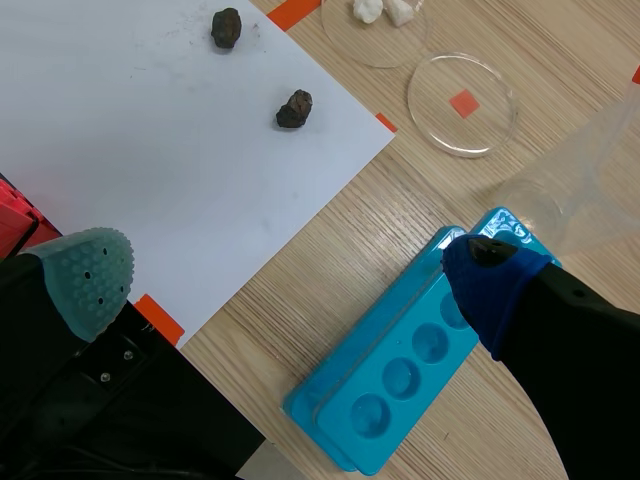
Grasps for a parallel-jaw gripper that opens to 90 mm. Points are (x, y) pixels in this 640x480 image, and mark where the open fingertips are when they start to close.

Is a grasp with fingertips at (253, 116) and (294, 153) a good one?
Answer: No

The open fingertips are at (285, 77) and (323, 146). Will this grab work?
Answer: Yes

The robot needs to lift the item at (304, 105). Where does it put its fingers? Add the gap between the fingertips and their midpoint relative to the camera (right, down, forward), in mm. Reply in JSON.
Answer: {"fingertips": [[276, 97], [315, 134]], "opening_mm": 39, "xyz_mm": [-22, -87, 280]}

